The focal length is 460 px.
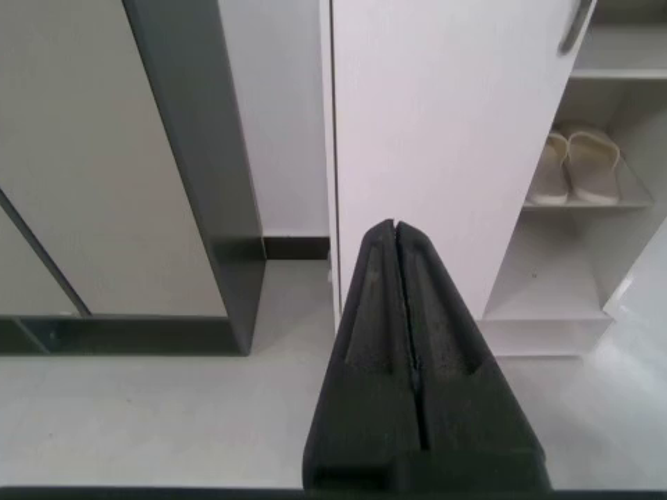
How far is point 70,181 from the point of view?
581mm

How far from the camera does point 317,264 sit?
1.058 m

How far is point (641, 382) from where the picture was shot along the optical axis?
0.828 m

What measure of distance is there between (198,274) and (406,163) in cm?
36.2

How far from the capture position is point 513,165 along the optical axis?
535mm

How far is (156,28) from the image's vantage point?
47.3 centimetres

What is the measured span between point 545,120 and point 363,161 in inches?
8.13

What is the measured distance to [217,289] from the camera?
734mm

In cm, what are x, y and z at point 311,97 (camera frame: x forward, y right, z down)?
(77.9, -3.7, -25.7)

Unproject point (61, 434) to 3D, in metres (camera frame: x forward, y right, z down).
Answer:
(0.815, -0.473, 0.321)

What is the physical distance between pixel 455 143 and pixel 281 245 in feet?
1.940

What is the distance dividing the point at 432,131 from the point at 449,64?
76 millimetres

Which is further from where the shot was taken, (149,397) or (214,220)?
(149,397)

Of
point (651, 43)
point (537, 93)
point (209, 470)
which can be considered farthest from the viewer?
point (209, 470)

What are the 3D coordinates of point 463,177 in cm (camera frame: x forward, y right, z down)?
(55.0, 15.7, -8.8)

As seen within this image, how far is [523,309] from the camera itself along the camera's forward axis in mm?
791

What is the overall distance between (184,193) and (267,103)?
0.285m

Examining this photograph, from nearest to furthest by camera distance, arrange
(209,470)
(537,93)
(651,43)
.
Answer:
(537,93) < (651,43) < (209,470)

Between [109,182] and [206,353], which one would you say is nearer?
[109,182]

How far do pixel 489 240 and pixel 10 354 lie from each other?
3.001 feet

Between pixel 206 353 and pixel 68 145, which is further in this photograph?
pixel 206 353

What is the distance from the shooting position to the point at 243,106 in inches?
31.53

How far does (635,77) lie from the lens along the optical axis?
518 mm
